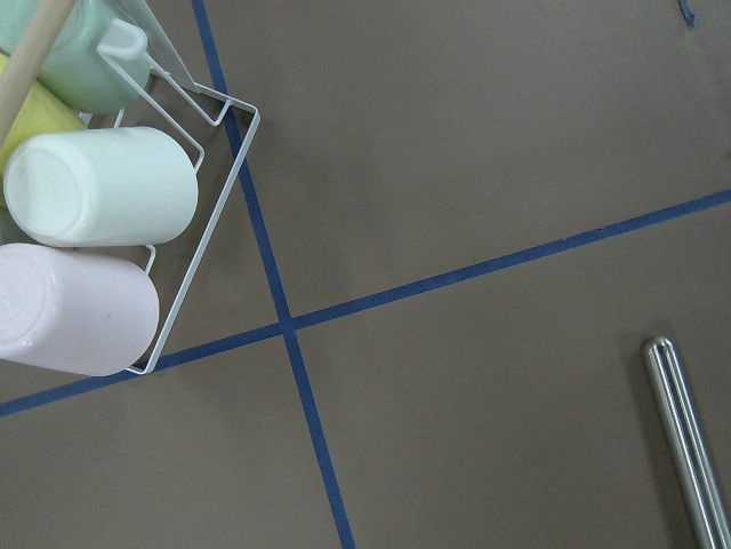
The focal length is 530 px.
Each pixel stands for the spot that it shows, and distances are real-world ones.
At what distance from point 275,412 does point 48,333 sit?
0.630 feet

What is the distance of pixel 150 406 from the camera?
1.352ft

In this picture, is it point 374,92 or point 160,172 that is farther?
point 374,92

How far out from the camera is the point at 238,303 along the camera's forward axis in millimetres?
423

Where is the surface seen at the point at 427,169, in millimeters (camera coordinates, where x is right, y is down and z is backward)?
(51, -89, -437)

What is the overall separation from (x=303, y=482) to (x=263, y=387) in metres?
0.079

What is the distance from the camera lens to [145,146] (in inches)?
12.28

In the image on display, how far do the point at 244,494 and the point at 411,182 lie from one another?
0.912ft

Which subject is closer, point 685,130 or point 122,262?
point 122,262

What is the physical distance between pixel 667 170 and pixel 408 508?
0.345m

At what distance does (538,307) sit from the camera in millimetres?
426

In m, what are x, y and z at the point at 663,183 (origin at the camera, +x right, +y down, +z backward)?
(0.246, -0.078, -0.439)

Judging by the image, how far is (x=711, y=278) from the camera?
1.411 feet

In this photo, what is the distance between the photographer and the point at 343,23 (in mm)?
450

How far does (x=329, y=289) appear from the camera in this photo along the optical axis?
16.73 inches

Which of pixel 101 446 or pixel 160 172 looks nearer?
pixel 160 172

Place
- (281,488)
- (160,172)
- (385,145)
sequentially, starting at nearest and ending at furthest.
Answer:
(160,172)
(281,488)
(385,145)

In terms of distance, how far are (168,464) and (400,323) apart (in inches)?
8.24

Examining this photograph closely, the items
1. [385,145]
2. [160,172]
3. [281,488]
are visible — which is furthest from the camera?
[385,145]

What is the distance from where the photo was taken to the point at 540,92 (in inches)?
17.56

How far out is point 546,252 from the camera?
1.414 ft

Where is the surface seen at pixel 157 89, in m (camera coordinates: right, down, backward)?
(-0.174, -0.156, -0.441)
